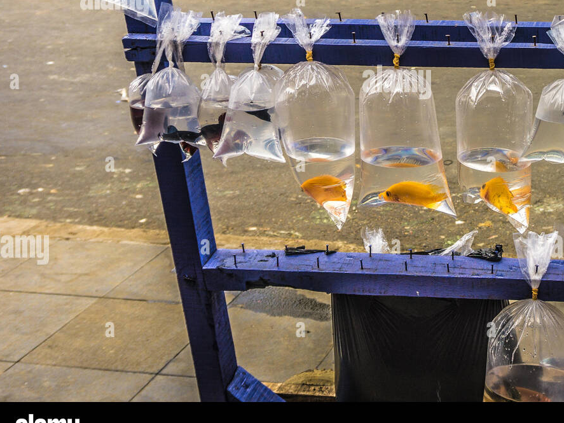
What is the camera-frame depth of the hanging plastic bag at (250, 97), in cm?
190.0
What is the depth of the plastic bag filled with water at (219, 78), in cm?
193.7
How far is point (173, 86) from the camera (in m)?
1.93
